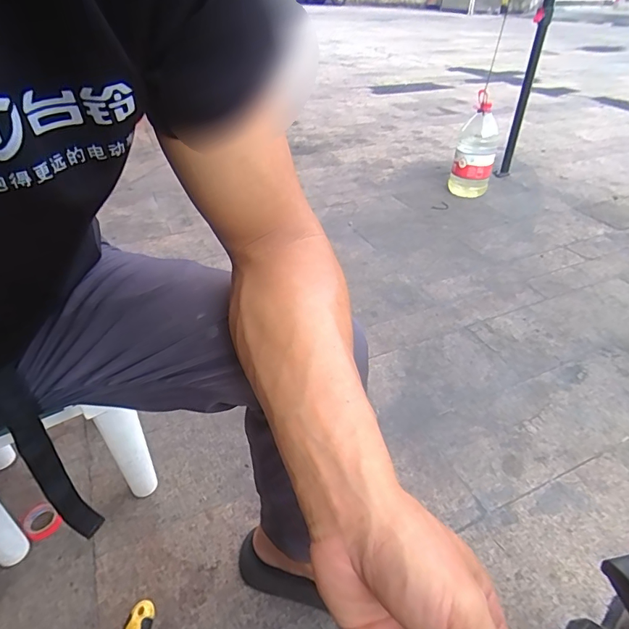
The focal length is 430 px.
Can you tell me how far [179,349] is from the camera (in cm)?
38.9

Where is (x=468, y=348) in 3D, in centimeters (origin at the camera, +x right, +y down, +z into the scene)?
(37.4, 8.2, 104.1)

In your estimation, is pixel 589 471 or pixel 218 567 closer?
pixel 218 567

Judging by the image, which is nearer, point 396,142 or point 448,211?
point 448,211

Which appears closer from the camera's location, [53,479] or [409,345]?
[53,479]

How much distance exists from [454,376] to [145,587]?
70.4cm

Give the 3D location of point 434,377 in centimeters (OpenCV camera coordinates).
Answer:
(27.1, 14.1, 96.8)

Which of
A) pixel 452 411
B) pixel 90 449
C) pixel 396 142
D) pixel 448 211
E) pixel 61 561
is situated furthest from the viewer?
pixel 396 142

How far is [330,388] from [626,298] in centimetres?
134.6

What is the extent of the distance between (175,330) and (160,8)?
253 millimetres

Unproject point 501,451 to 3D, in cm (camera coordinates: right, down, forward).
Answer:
(35.7, 26.1, 82.0)

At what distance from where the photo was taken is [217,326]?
376 millimetres

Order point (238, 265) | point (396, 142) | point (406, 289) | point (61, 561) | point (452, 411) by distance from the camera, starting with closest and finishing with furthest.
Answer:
point (238, 265), point (61, 561), point (452, 411), point (406, 289), point (396, 142)

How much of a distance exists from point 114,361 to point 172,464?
43.0 cm

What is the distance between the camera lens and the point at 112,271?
1.464 feet

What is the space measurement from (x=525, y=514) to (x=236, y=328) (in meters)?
0.67

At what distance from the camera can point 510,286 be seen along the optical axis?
4.178 feet

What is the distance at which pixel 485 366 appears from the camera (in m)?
0.99

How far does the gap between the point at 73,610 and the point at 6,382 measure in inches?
15.77

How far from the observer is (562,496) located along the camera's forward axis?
2.457 ft

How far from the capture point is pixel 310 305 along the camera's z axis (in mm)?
292

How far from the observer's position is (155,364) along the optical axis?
0.40 m

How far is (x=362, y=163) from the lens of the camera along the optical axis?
1.90m
